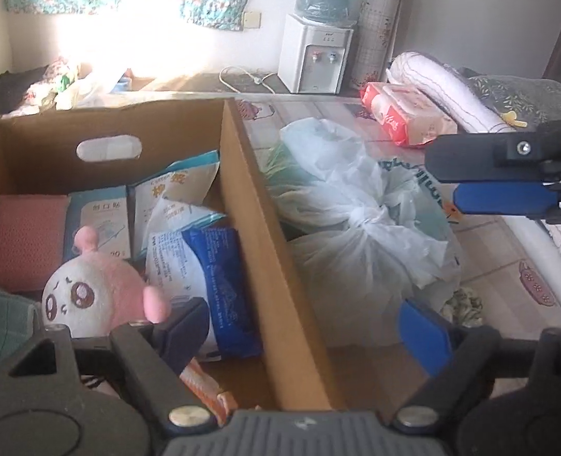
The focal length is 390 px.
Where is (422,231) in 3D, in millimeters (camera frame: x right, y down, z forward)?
(127, 4, 330)

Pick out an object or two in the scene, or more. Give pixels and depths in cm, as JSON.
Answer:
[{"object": "cardboard box", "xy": [259, 223], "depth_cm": 28.1}, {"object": "pink plush", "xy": [99, 292], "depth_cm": 24.8}, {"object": "orange-striped towel", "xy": [207, 388], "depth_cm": 24.3}]

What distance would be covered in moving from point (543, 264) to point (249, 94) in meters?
0.558

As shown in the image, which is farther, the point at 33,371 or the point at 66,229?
the point at 66,229

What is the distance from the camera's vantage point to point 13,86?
1373mm

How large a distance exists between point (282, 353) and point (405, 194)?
17.5 cm

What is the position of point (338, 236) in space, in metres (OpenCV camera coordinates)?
(0.046, 0.007, 0.306)

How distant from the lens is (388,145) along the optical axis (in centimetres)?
60.0

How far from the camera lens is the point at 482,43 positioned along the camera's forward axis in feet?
6.213

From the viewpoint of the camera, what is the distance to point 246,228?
323 mm

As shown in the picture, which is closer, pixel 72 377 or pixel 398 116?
pixel 72 377

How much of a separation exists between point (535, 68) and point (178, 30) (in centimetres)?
224.1

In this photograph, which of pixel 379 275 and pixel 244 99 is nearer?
pixel 379 275

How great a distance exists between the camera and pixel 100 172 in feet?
1.369

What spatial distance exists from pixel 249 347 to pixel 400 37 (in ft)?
6.662

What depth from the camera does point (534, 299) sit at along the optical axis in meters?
0.390

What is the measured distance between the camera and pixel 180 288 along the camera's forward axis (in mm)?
307

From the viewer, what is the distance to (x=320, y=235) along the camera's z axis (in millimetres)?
313
